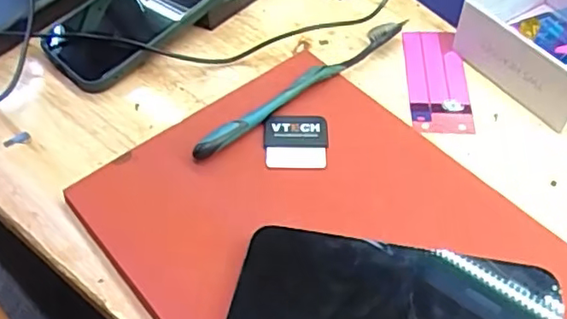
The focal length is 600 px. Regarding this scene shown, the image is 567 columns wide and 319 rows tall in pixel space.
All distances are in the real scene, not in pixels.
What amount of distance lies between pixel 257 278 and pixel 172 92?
165 mm

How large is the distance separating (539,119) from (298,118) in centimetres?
15.8

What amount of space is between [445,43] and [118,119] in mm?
249

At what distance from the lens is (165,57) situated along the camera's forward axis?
1.396 ft

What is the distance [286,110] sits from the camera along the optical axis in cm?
38.9

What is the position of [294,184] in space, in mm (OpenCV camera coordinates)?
(6, 15, 358)

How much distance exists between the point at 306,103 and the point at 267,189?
0.238 feet

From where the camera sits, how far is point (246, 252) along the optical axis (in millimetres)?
326

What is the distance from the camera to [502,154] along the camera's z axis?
0.381 metres

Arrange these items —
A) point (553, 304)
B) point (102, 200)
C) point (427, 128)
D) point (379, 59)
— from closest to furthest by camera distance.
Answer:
point (553, 304)
point (102, 200)
point (427, 128)
point (379, 59)

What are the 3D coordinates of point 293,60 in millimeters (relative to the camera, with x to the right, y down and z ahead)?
(7, -71, 429)

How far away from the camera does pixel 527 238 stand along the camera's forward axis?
1.081 ft

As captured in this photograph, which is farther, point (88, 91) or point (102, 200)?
point (88, 91)

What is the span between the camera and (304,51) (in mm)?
442

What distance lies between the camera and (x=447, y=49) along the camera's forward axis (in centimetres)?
44.9

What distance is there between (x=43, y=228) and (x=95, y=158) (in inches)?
2.14

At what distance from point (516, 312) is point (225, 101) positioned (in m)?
0.221

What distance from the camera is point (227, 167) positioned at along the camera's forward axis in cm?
36.8

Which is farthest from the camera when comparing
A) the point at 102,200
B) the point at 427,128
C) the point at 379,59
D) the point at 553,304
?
the point at 379,59

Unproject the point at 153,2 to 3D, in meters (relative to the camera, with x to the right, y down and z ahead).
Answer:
(-0.159, -0.191, 0.731)

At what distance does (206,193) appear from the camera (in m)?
0.355

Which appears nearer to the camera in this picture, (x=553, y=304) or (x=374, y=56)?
(x=553, y=304)

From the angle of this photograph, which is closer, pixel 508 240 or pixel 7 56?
pixel 508 240
